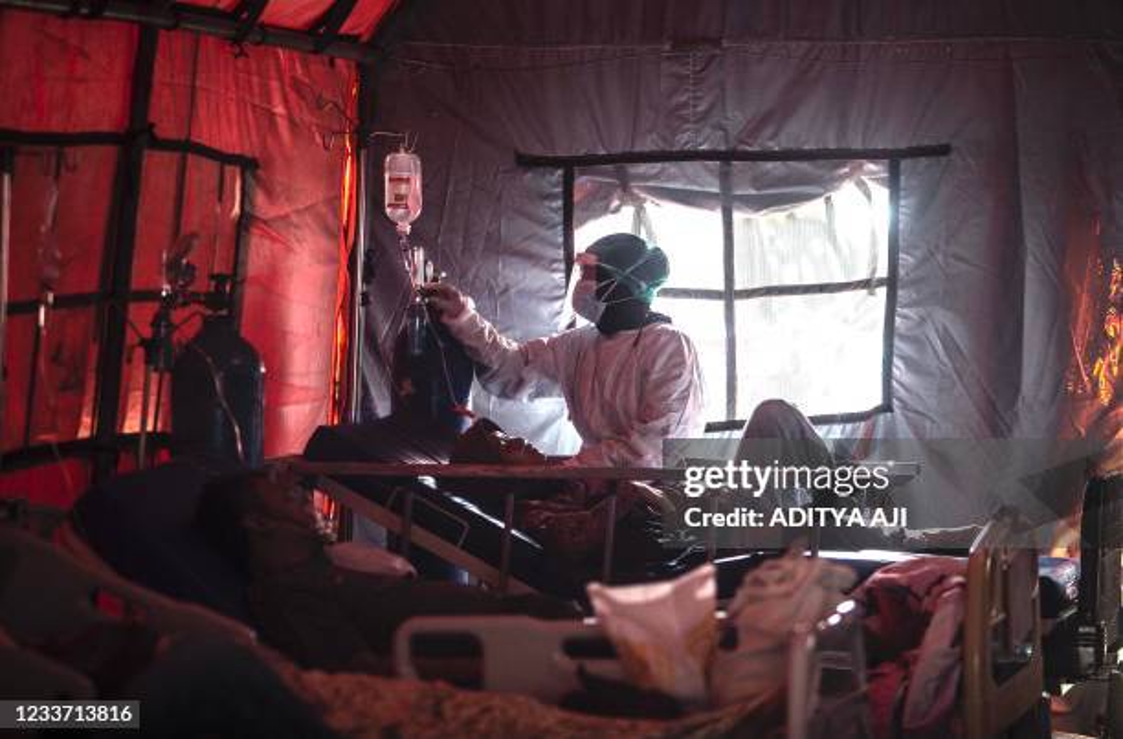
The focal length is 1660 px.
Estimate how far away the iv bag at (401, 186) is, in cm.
628.9
